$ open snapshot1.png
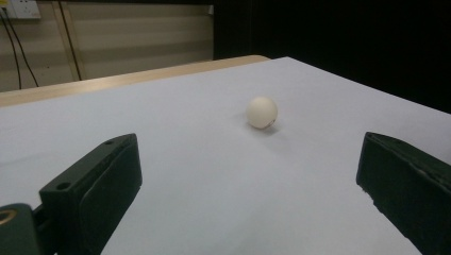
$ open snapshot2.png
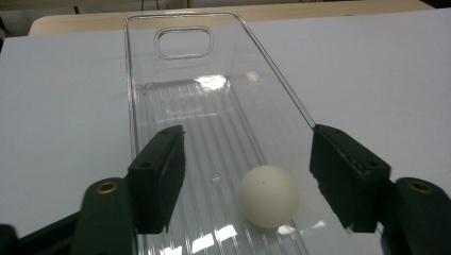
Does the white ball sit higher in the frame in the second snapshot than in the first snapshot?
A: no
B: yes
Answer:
A
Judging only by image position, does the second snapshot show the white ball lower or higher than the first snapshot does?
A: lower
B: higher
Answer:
A
